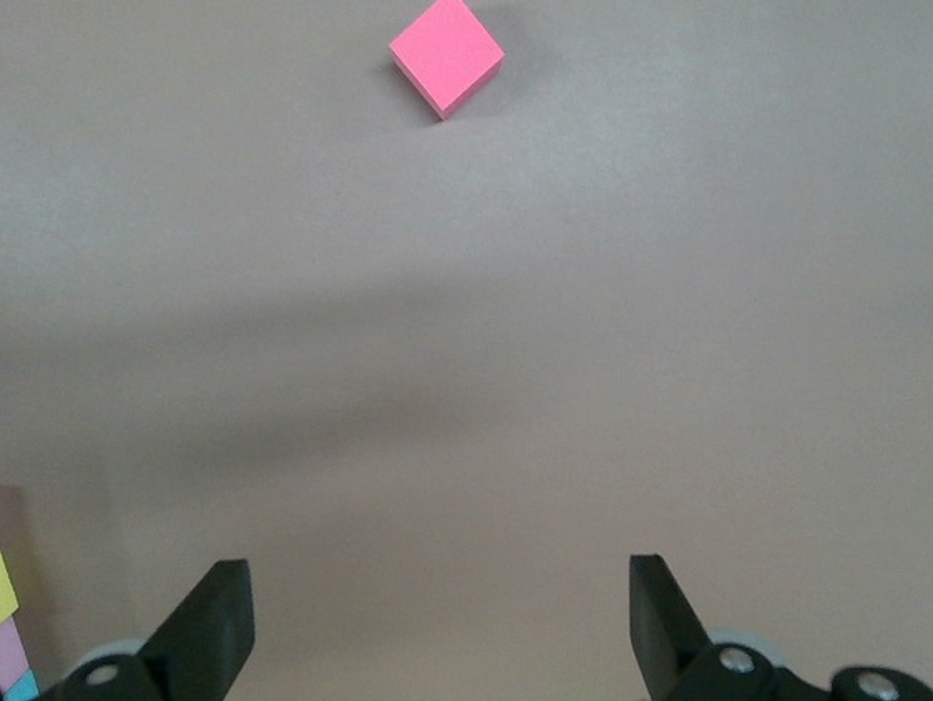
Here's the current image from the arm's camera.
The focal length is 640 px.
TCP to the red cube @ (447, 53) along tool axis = 31.5 cm
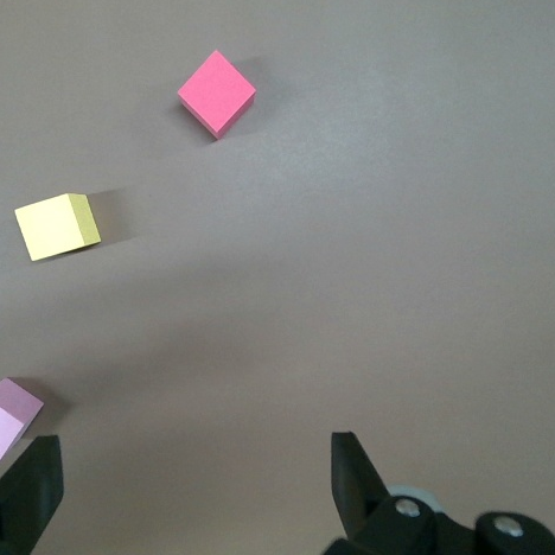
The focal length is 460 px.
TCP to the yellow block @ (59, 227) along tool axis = 34.8 cm
